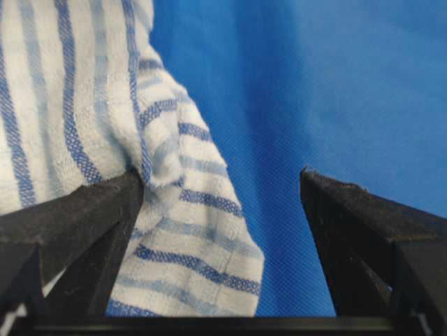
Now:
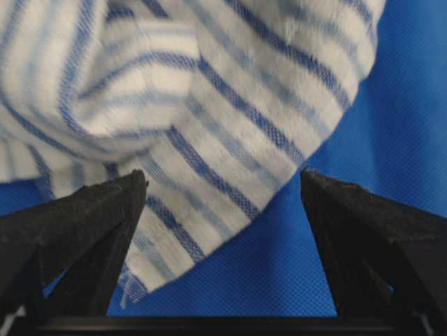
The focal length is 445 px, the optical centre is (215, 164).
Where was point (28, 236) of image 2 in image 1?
on the gripper
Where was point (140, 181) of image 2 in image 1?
on the gripper
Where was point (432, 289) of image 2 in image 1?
on the gripper
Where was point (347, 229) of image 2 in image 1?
on the gripper
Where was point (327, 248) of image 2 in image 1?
on the gripper
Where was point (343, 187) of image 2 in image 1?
on the gripper
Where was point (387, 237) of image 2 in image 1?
on the gripper
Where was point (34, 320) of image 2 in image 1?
on the gripper
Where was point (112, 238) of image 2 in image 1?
on the gripper
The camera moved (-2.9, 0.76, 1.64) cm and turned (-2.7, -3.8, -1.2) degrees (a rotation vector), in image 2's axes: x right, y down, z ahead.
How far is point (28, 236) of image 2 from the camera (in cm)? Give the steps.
Same point in image 1: it moves with the camera, so can't triangulate
Depth ~ 9.7 cm
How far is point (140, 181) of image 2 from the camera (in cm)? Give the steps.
Same point in image 1: it moves with the camera, so can't triangulate
Depth ~ 16.1 cm
